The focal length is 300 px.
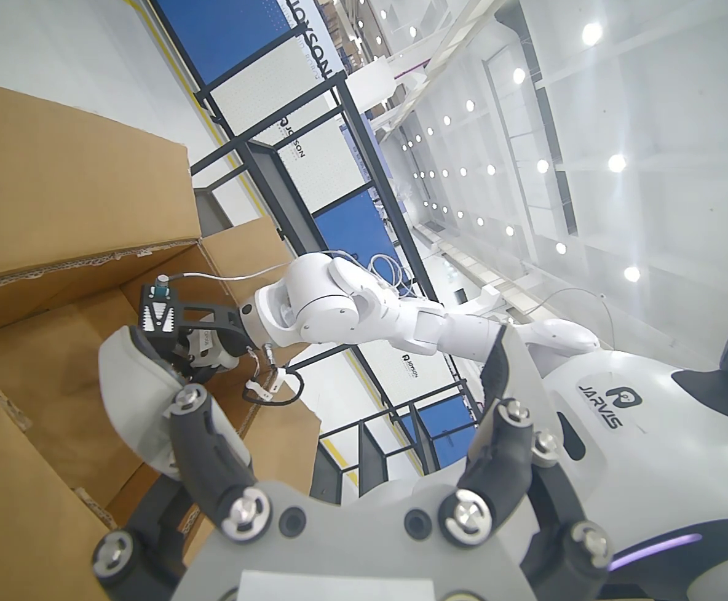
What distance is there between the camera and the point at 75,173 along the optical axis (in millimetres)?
218

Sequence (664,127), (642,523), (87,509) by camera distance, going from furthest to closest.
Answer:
1. (664,127)
2. (642,523)
3. (87,509)

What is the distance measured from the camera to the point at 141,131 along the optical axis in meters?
0.291

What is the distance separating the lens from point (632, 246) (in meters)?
4.486

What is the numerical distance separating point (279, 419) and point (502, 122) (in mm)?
6446

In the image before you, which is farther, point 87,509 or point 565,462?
point 565,462

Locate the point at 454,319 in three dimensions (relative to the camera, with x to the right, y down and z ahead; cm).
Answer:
(14.6, 3.1, 47.7)

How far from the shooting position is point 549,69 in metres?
4.323

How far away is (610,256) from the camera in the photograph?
4858 millimetres

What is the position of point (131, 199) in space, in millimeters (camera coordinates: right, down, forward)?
(-227, -99, 277)

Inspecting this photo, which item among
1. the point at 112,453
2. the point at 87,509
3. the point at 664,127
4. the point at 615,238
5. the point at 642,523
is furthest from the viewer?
the point at 615,238

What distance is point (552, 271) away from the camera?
594.7 cm

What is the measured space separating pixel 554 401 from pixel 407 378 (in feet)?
10.919

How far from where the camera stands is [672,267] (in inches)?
158.96

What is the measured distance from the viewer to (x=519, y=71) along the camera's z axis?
15.029ft

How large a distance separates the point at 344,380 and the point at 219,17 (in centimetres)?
347.9

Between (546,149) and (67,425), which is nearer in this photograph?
(67,425)

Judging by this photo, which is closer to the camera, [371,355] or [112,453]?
[112,453]

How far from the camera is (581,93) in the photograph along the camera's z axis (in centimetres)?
410.1

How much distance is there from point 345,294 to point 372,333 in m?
0.082

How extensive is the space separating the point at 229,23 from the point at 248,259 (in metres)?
3.132

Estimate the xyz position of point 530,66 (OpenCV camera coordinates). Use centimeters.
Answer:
(256.2, -358.5, 448.7)

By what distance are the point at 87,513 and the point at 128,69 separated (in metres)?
2.629
